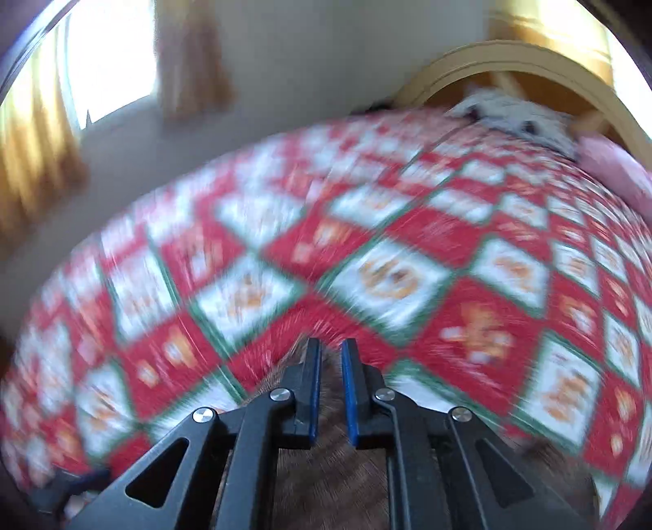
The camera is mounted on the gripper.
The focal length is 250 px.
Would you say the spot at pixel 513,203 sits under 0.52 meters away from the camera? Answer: yes
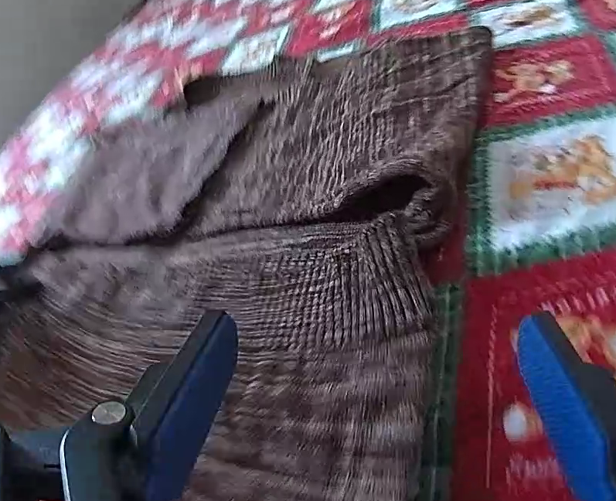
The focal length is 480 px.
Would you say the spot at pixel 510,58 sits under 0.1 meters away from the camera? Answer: no
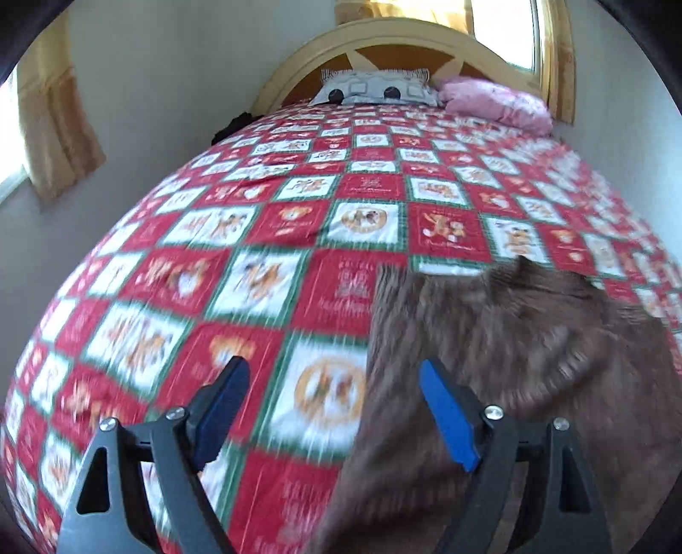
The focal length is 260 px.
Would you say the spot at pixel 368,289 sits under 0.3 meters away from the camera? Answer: yes
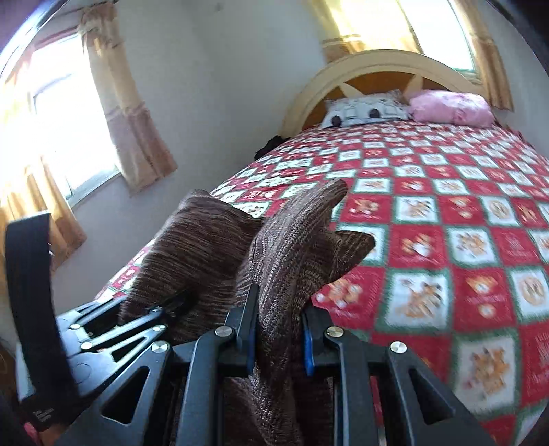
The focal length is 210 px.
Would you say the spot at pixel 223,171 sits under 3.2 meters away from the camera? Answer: yes
